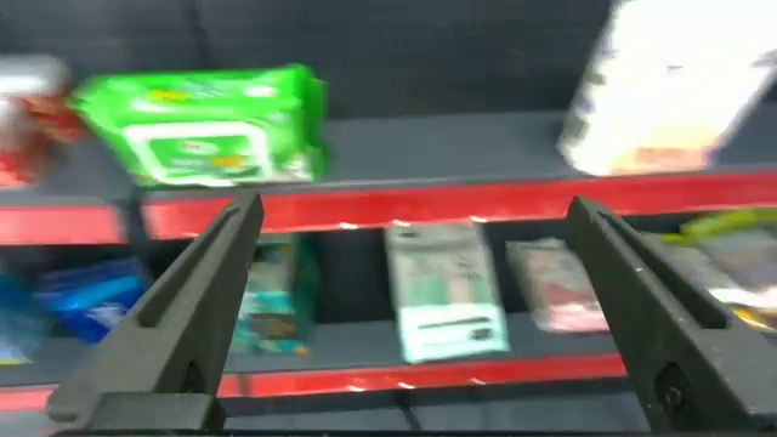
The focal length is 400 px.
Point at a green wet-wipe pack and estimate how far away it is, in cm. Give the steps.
Pixel: (200, 128)
Edge pixels: (196, 72), (202, 185)
Size in pixels = √((202 − 196)² + (185 − 72)²) = 113 px
Physical size ≈ 10.6 cm
Distance = focal length × physical size / size in pixels = 400 × 10.6 / 113 = 37.5 cm
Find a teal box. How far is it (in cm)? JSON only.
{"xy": [273, 327], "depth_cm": 61.9}
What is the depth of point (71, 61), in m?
0.57
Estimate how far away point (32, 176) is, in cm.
39.9
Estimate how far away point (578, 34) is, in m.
0.61
